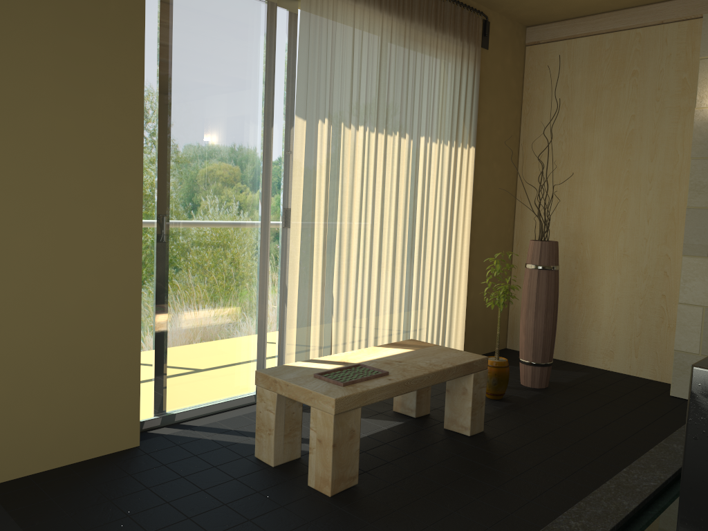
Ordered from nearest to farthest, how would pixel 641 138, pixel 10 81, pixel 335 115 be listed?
pixel 10 81, pixel 335 115, pixel 641 138

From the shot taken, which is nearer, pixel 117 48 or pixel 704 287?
pixel 117 48

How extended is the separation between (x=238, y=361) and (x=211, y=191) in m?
0.95

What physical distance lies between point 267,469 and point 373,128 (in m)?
2.07

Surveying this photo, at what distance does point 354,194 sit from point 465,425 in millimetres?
1455

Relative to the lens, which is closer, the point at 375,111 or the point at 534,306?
the point at 375,111

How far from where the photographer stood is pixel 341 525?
7.28 ft

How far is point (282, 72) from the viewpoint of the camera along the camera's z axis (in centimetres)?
350

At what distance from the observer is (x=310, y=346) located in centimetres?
352

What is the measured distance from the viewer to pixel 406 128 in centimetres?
395

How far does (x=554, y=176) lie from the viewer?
4855mm

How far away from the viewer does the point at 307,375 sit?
2.70 meters

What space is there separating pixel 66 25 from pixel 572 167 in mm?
3665

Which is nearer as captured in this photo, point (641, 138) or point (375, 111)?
point (375, 111)

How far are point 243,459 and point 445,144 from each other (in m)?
2.53

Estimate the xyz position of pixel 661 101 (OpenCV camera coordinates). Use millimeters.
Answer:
(2152, -1080, 4293)

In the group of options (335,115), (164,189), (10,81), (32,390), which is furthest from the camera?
(335,115)

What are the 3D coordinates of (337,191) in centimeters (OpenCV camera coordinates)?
(-10, -37, 357)

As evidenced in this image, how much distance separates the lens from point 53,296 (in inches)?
99.2

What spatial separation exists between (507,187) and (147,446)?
11.1ft

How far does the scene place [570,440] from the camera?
10.4 feet

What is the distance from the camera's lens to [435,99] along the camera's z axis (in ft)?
13.6

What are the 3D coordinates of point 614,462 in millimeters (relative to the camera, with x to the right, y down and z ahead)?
(1226, 974, 2888)
